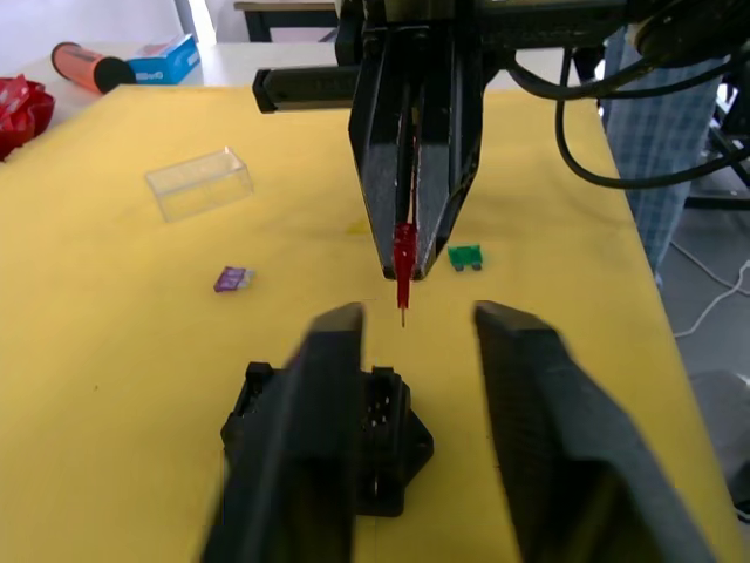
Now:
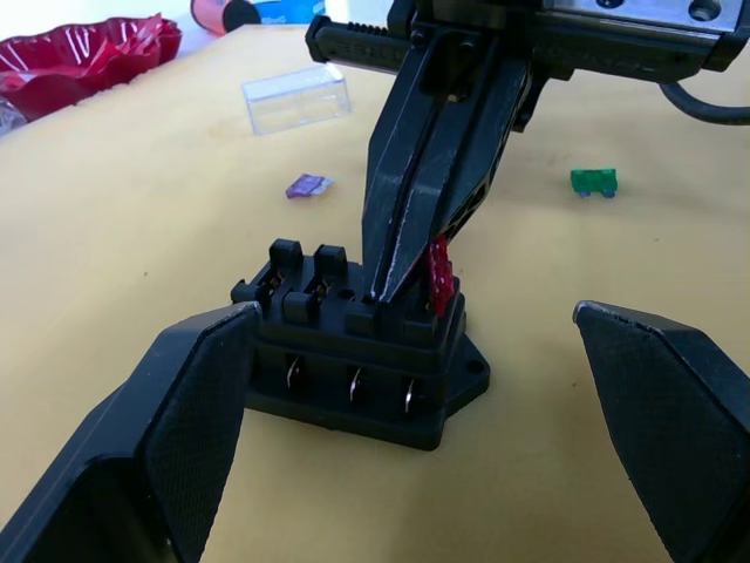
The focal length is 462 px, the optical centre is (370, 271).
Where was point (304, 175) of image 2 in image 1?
[226, 268]
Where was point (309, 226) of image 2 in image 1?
[245, 321]
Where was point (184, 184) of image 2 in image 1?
[108, 285]
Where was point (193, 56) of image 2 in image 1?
[71, 125]
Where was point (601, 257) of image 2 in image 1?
hidden
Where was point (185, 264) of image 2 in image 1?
[135, 372]
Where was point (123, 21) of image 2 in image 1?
out of view
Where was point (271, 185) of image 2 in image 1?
[196, 280]
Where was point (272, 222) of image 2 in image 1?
[207, 320]
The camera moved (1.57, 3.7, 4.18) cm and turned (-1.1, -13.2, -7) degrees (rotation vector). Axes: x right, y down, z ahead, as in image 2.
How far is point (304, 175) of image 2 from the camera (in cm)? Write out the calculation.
Match in image 1: (226, 268)
Lens distortion: small
With the camera's turn undone = (226, 268) rotated by (1.1, 13.2, 7) degrees = (338, 249)
Parallax in y = 249 - 175 = 74 px
Pixels from centre = 249 - 271 = -22 px
Depth = (focal length · move down - pixels from centre · move ahead) / parallax = (462 · 3.7 - (-22) · 4.18) / 74 = (1709.4 - (-91.96)) / 74 = 1801.36 / 74 = 24.3 cm
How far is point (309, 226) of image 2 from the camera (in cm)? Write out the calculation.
Match in image 1: (245, 321)
Lens distortion: small
With the camera's turn undone = (245, 321) rotated by (1.1, 13.2, 7) degrees = (350, 302)
Parallax in y = 302 - 226 = 76 px
Pixels from centre = 302 - 271 = 31 px
Depth = (focal length · move down - pixels from centre · move ahead) / parallax = (462 · 3.7 - 31 · 4.18) / 76 = (1709.4 - 129.58) / 76 = 1579.82 / 76 = 20.8 cm
